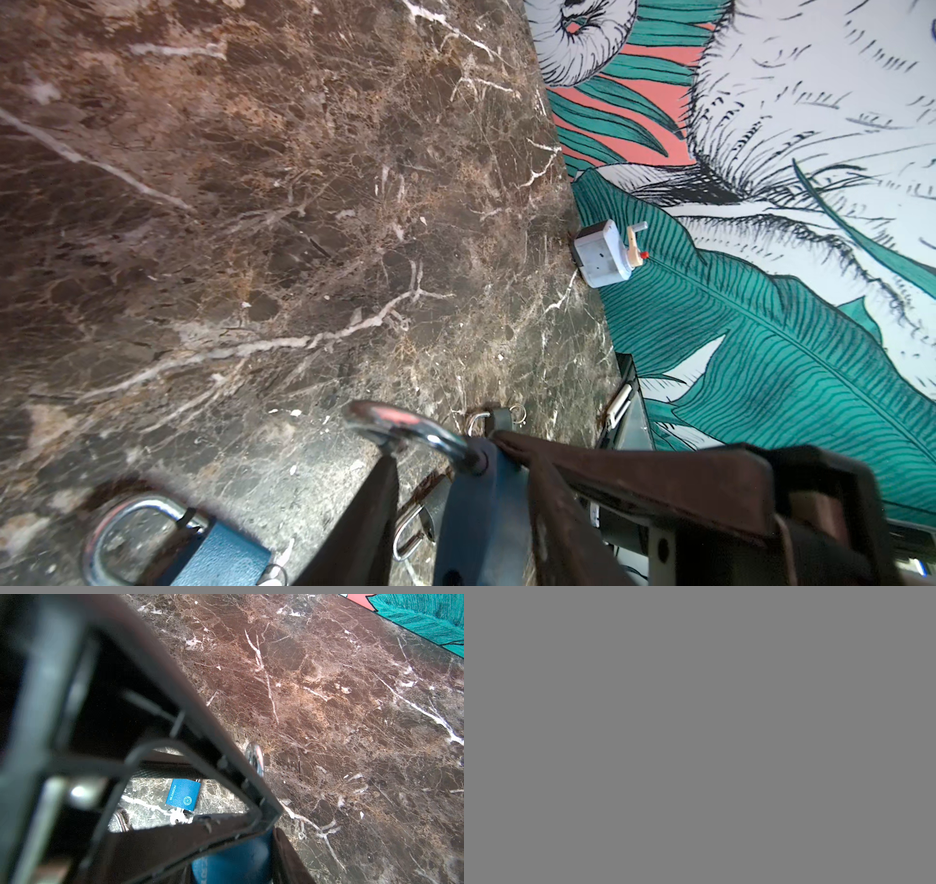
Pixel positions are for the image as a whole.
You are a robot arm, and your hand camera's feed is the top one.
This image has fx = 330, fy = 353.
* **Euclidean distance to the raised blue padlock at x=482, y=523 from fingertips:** 1.9 cm
